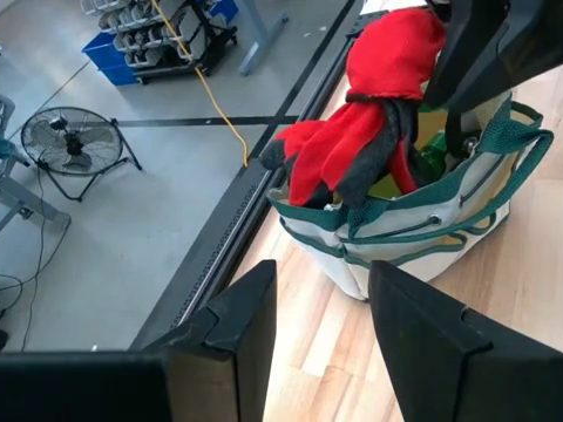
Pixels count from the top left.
Q1. From the viewpoint of this shot, is pixel column 177, row 117 under 6 feet away?
A1. No.

Q2. From the viewpoint of this shot, is pixel column 133, row 239 under 3.8 feet away?
A2. No.

Q3. From the viewpoint of this shot, is pixel column 249, row 89 under 4 feet away?
A3. No.

Q4. From the viewpoint of this shot, is pixel column 280, row 77 under 4 feet away?
A4. No.

Q5. From the viewpoint of this shot, is pixel column 109, row 203 under 3 feet away?
A5. No.

Q6. From the viewpoint of this shot, is pixel column 344, row 36 under 4.1 feet away?
A6. No.

